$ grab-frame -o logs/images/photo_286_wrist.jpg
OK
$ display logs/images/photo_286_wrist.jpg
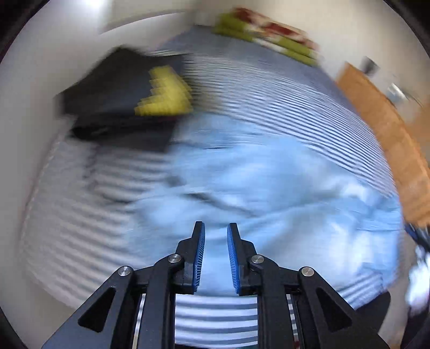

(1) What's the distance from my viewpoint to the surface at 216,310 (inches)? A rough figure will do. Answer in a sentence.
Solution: From the lens, the surface at 216,310 is about 7 inches away.
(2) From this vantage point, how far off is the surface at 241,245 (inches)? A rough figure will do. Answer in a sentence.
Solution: Looking through the camera, the surface at 241,245 is about 3 inches away.
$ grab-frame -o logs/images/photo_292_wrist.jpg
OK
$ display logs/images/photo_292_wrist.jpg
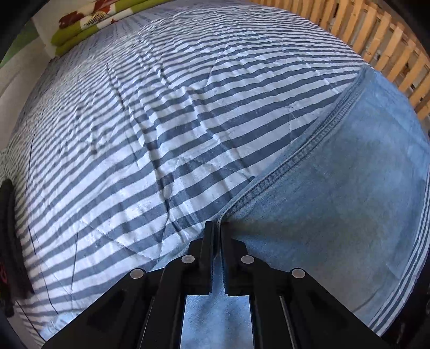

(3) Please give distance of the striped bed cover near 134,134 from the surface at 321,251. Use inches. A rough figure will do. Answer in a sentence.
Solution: The actual distance between the striped bed cover near 134,134 and the surface at 321,251 is close to 9 inches.
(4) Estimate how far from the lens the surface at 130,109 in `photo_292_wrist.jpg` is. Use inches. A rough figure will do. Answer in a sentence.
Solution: From the look of it, the surface at 130,109 in `photo_292_wrist.jpg` is 7 inches from the camera.
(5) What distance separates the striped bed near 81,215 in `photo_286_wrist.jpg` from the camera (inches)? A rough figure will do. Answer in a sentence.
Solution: The striped bed near 81,215 in `photo_286_wrist.jpg` sits 8 inches from the camera.
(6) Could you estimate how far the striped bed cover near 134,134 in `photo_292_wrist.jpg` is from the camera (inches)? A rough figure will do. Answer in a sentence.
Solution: Relative to the camera, the striped bed cover near 134,134 in `photo_292_wrist.jpg` sits at a depth of 6 inches.
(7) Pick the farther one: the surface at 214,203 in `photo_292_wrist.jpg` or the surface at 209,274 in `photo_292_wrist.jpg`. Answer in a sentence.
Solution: Of the surface at 214,203 in `photo_292_wrist.jpg` and the surface at 209,274 in `photo_292_wrist.jpg`, the more distant from the viewpoint is the surface at 214,203 in `photo_292_wrist.jpg`.
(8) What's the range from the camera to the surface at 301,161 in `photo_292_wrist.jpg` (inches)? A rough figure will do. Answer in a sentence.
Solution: The surface at 301,161 in `photo_292_wrist.jpg` is at a depth of 5 inches.
